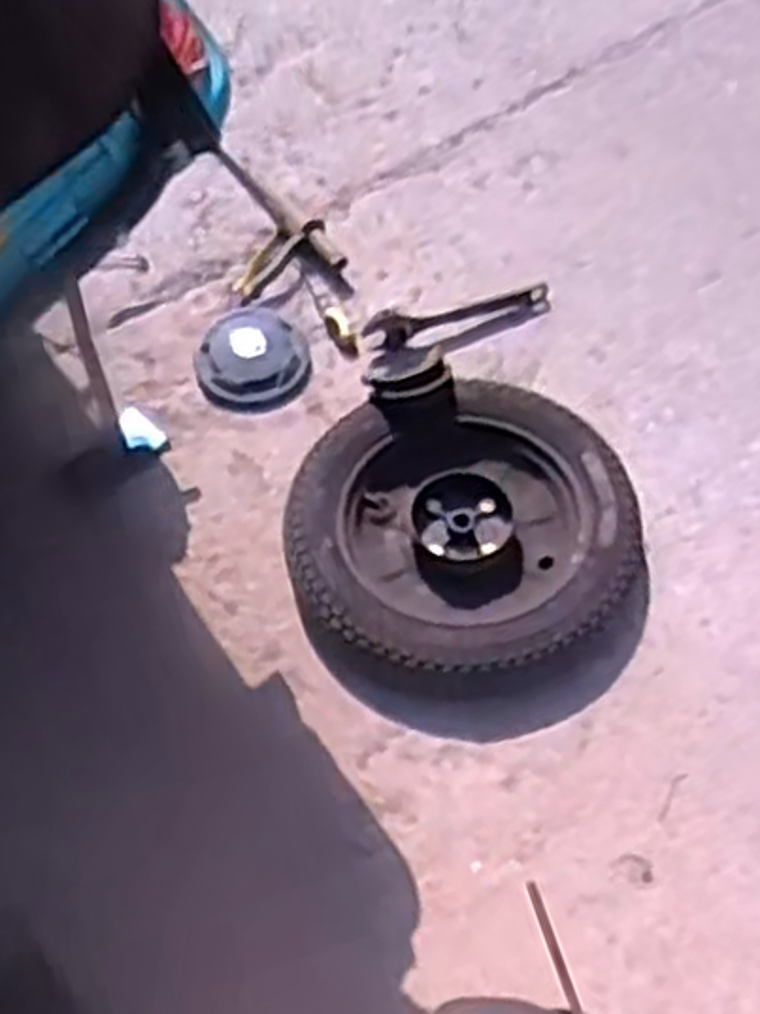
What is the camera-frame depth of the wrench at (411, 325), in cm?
185.7
